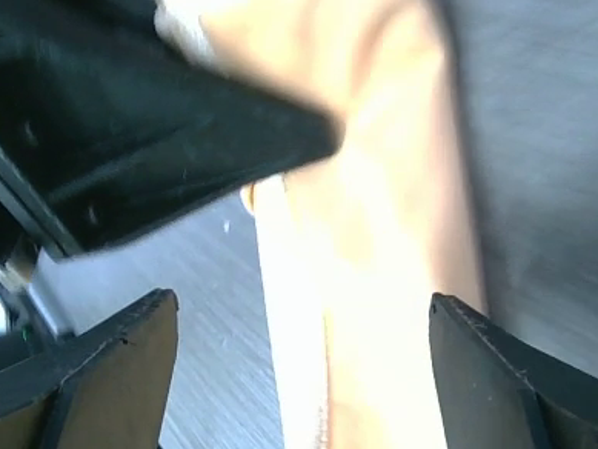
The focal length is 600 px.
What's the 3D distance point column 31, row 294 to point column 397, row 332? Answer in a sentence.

Point column 397, row 332 lies at a distance from point column 31, row 294 of about 47.3 cm.

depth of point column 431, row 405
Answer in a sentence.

The camera's distance to point column 431, row 405 comes out to 17.2 cm.

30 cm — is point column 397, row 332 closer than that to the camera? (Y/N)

Y.

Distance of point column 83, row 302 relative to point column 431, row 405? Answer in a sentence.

distance from point column 431, row 405 to point column 83, row 302 is roughly 33.2 cm

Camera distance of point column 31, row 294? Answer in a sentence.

From the lens, point column 31, row 294 is about 55.8 cm away.

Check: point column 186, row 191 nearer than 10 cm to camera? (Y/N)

N.

